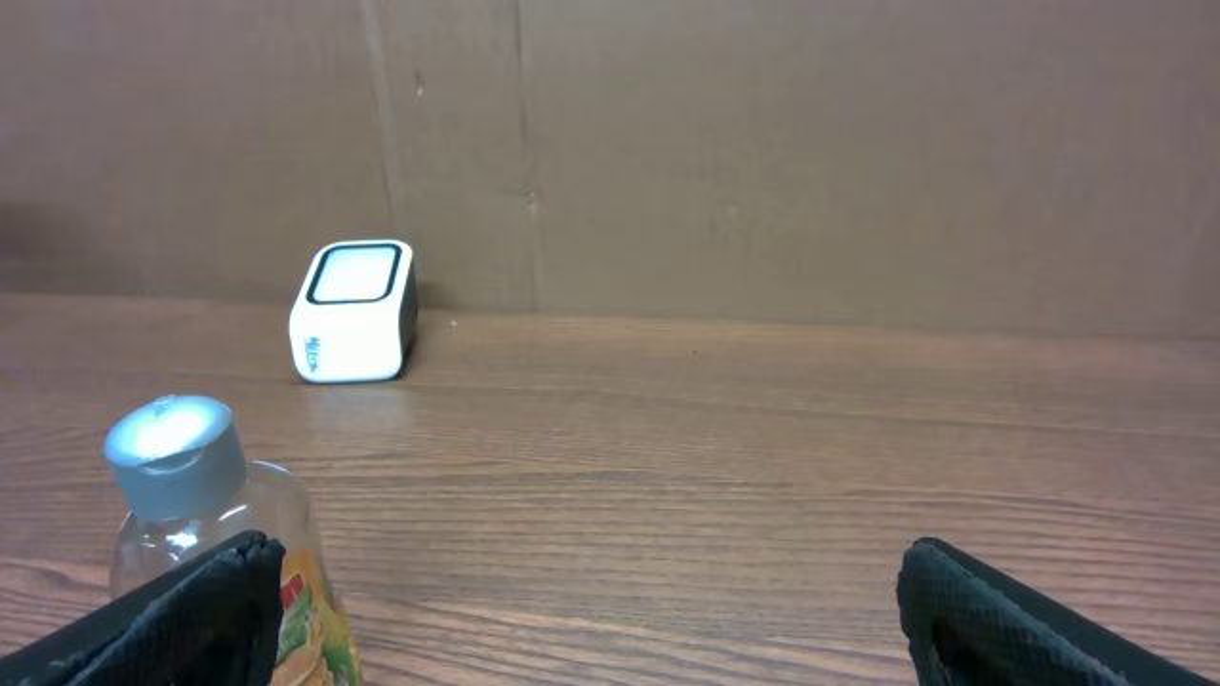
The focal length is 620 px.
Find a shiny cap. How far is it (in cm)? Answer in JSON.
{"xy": [176, 456], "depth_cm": 17.3}
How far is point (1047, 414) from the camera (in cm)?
46.4
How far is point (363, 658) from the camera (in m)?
0.29
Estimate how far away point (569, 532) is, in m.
0.36
